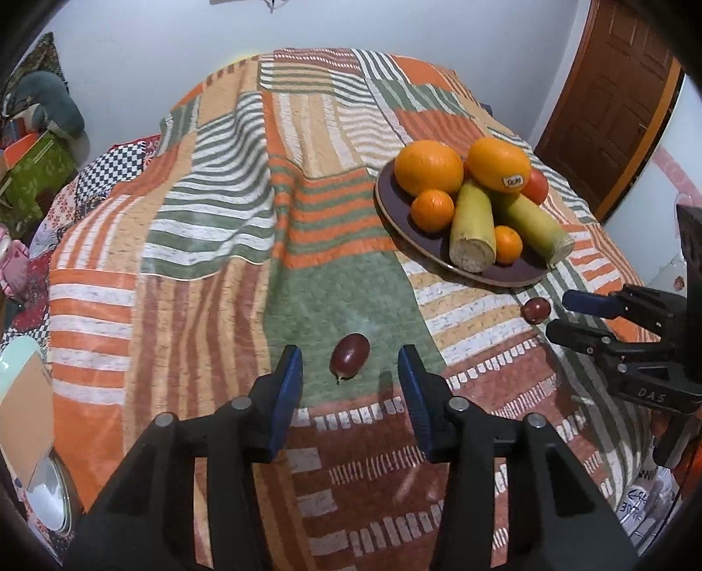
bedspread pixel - (210,211)
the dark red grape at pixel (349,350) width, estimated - 1.9 cm
